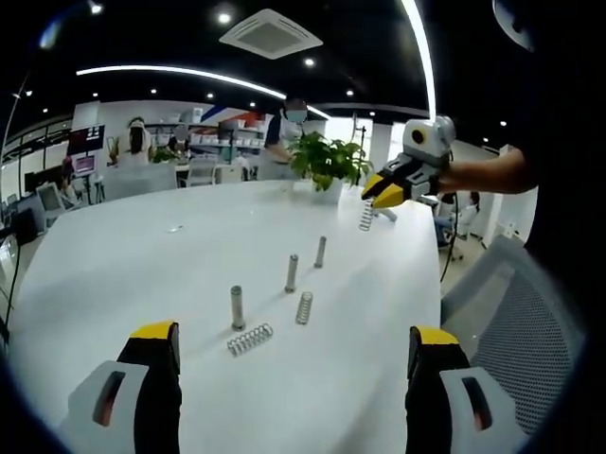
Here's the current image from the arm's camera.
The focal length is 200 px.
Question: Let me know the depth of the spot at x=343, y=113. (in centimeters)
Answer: Roughly 481.7 cm from the viewpoint.

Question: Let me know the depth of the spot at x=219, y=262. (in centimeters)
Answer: Roughly 33.3 cm from the viewpoint.

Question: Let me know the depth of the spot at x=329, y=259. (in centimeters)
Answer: Roughly 39.3 cm from the viewpoint.

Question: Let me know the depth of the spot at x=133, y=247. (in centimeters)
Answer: Roughly 32.3 cm from the viewpoint.

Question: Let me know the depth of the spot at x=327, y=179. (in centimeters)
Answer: Roughly 83.0 cm from the viewpoint.

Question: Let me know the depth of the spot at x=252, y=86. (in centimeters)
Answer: Roughly 354.3 cm from the viewpoint.

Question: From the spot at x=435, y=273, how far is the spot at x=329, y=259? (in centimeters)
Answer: It comes to 24.7 cm.

